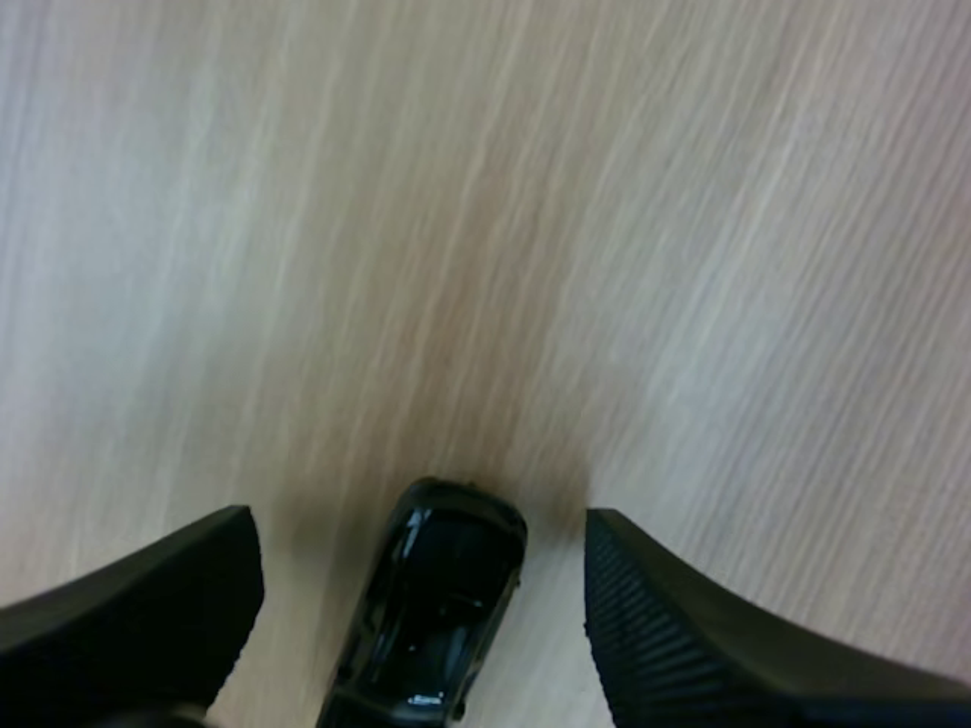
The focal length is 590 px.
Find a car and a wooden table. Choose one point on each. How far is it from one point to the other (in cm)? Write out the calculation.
Car: at (431, 605), depth: about 11.1 cm
Wooden table: at (455, 228), depth: about 11.7 cm
Gap in the image plane: about 7.3 cm
Depth gap = 11.7 - 11.1 = 0.6 cm
Total distance = sqrt(gap in the image plane^2 + depth gap^2) = sqrt(7.3^2 + 0.6^2) = 7.3 cm
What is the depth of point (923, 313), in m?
0.123
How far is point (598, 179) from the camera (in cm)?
11.5
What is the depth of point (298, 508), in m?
0.128
